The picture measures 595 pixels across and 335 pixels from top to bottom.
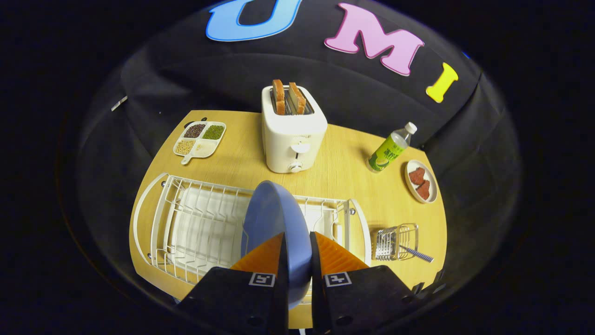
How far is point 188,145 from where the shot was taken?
1.160 ft

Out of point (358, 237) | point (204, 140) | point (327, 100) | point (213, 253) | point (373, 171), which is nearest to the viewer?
point (213, 253)

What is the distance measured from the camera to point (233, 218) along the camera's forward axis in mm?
288

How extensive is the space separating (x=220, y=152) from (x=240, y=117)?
0.614ft

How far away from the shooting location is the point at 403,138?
0.328m

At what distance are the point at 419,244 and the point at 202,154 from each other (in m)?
0.713

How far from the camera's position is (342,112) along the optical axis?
56.1cm

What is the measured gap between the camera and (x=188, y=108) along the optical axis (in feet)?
1.600

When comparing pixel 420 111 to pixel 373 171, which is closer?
pixel 373 171

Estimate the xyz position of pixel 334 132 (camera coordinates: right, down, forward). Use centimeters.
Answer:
(11.8, -16.7, 51.3)

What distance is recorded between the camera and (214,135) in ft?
1.292

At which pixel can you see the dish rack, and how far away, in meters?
(195, 223), 0.258 meters

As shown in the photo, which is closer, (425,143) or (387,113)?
(387,113)

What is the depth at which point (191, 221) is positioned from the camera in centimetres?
25.8

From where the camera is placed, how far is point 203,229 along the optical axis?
0.843 ft

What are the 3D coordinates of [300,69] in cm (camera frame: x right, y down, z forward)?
(-0.2, -39.2, 38.9)

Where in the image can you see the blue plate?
(274, 218)

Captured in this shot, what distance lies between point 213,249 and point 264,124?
0.313 metres

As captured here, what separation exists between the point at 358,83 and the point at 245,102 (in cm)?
43.9
